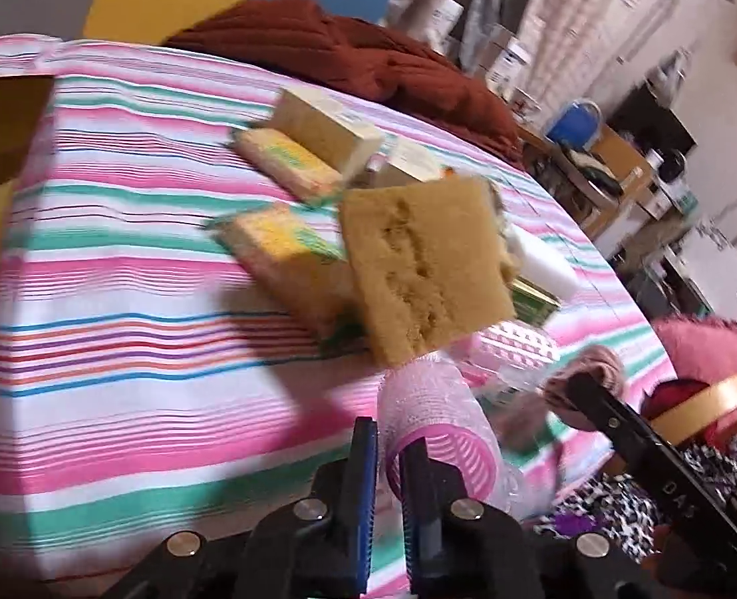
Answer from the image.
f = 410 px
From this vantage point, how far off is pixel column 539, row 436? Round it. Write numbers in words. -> ten inches
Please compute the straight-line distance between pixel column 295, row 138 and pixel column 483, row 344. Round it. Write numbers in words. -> nine inches
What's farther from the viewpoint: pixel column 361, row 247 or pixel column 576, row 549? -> pixel column 361, row 247
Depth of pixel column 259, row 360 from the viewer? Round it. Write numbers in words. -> seven inches
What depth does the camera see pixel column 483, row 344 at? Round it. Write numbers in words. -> nine inches
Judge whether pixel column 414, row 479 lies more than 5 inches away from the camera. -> no
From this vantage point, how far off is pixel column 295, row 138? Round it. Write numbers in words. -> thirteen inches
